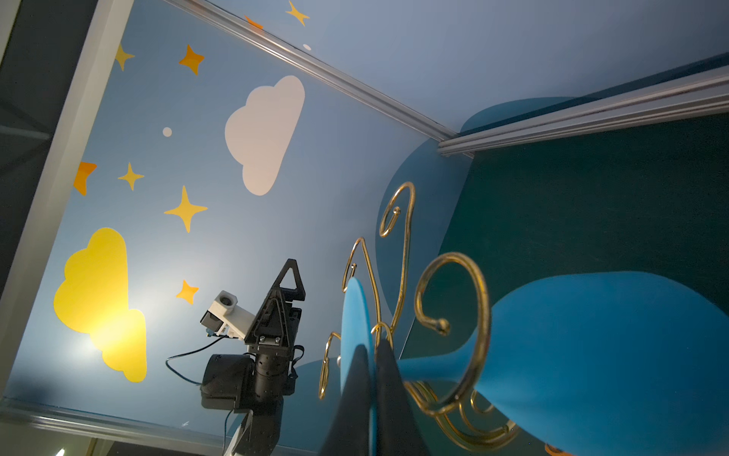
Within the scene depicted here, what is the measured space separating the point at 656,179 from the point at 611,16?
0.653ft

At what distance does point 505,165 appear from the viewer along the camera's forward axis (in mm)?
609

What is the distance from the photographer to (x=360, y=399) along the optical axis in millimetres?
67

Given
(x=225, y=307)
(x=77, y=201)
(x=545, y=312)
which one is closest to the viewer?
(x=545, y=312)

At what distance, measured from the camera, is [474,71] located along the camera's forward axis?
1.502ft

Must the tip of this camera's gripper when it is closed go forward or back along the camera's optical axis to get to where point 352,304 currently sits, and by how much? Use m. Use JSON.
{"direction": "forward", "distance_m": 0.026}

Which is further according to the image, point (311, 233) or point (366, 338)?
point (311, 233)

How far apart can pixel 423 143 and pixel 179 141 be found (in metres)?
0.662

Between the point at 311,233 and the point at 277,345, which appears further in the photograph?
the point at 311,233

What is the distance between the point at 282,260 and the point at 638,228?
28.70 inches

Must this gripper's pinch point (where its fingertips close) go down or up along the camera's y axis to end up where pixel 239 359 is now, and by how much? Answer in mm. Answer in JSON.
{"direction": "down", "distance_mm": 177}

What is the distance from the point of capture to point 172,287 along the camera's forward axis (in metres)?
0.695

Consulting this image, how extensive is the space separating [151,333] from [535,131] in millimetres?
1016

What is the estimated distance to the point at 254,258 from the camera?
0.725 meters

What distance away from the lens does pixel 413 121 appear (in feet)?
2.430

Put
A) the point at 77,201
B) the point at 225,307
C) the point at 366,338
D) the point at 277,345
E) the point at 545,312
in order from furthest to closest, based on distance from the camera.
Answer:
the point at 77,201 > the point at 225,307 > the point at 277,345 > the point at 545,312 > the point at 366,338

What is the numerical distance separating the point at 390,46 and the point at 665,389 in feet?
1.746

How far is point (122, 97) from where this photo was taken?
62.0 cm

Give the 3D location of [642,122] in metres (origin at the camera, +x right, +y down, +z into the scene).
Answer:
(0.336, -0.098, 0.311)

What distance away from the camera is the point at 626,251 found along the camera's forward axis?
33.3cm

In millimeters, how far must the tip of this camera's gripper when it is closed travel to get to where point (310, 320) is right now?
751

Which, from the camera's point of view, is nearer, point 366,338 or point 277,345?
point 366,338

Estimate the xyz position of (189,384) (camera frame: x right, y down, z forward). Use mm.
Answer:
(-509, 469, 733)

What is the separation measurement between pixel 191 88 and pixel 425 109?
0.604 metres

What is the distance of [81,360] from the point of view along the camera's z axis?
0.673m

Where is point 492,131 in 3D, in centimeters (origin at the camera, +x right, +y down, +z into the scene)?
(27.0, -15.8, 55.4)

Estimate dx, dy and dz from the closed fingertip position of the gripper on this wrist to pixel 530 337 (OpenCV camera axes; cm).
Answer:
(7.3, 0.2, 1.8)
